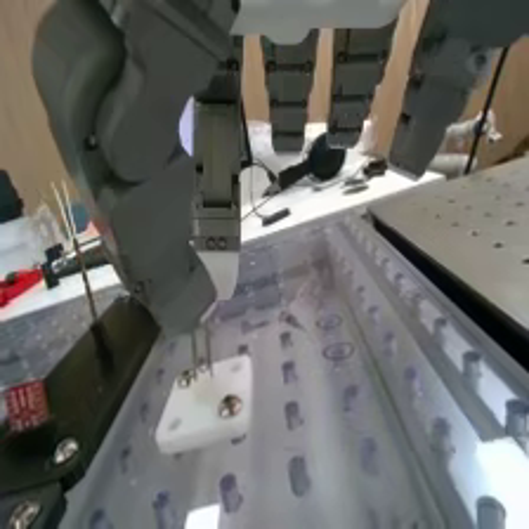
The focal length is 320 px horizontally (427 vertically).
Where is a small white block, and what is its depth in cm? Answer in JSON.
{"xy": [190, 419], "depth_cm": 13.7}
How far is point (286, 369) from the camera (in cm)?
15.9
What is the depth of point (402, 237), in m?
0.262
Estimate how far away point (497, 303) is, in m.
0.157
